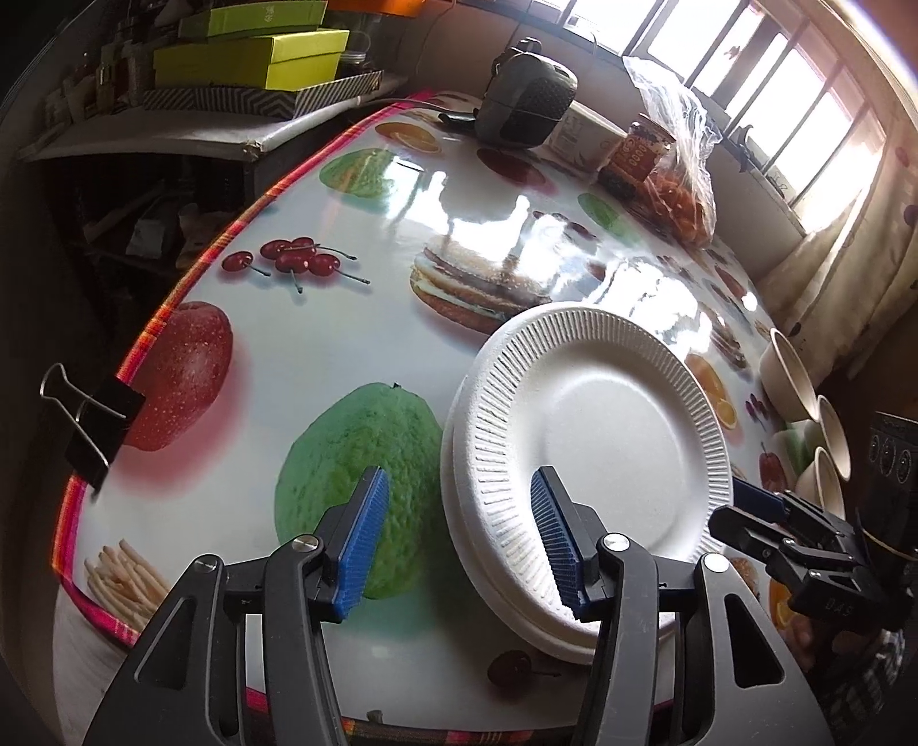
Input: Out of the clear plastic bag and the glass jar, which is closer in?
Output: The glass jar.
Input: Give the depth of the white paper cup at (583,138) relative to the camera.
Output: 38.9 cm.
